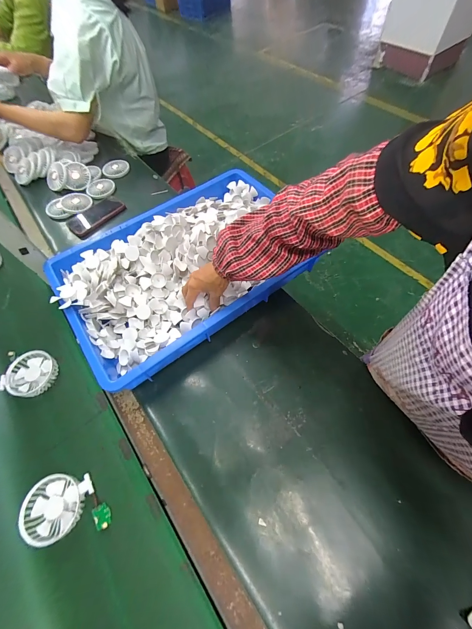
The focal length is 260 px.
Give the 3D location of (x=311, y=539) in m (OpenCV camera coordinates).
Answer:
(0.114, 0.339, 0.397)

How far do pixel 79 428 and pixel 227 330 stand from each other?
13.18 inches

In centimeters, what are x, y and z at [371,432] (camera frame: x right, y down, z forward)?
(23.7, 20.6, 46.2)

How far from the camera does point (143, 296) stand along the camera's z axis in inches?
21.76

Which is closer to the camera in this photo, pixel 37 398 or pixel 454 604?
pixel 454 604

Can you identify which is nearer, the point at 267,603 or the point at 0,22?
the point at 267,603

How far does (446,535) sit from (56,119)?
1270mm

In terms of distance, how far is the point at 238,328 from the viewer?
581 millimetres

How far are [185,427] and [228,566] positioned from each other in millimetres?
203

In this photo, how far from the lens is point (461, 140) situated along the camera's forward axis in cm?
19.3

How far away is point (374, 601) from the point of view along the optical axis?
0.362 m

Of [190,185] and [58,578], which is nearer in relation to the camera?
[58,578]

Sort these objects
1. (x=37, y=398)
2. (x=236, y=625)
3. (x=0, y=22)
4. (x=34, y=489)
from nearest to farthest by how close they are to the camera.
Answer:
(x=236, y=625), (x=34, y=489), (x=37, y=398), (x=0, y=22)

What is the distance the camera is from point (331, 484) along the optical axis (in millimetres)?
429

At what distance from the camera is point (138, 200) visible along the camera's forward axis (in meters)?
0.826

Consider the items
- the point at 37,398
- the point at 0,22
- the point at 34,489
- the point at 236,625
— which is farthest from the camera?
the point at 0,22

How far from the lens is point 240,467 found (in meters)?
0.445

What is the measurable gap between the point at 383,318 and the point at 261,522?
3.886ft

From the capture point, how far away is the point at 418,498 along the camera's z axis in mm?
414

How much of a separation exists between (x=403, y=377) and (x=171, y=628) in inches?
17.78

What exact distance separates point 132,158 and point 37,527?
39.71 inches

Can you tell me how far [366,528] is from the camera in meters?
0.399

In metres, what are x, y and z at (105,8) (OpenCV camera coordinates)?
(-0.382, -0.896, 0.772)
